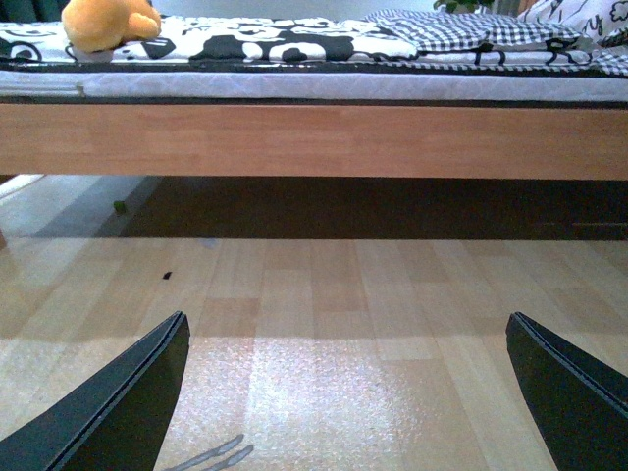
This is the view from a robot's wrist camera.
<question>Give the depth of pixel (x=138, y=418) relative to the camera. I need it in cm. A rough figure will do.</question>
<answer>8 cm.</answer>
<question>From this vantage point, how far off is pixel (x=580, y=439)? I need it in cm. A rough figure will do.</question>
<answer>8 cm.</answer>
<question>Depth estimate for pixel (x=596, y=419), please. I need it in cm. A rough figure will do.</question>
<answer>7 cm.</answer>
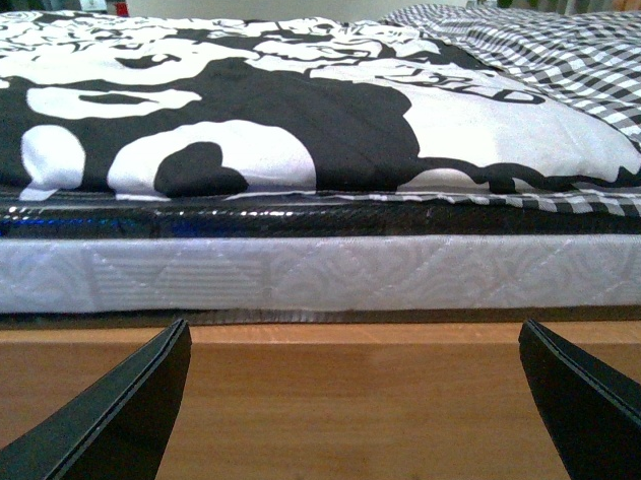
<question>Give the depth of pixel (x=500, y=109) relative to the camera. I need it in cm. A rough figure will do.</question>
<answer>27 cm.</answer>
<question>From this vantage point, how far off is pixel (x=111, y=232)? I need it in cm. A rough figure will do.</question>
<answer>22 cm.</answer>
<question>Depth estimate for pixel (x=396, y=294), please. I need it in cm. A rough figure will do.</question>
<answer>24 cm.</answer>
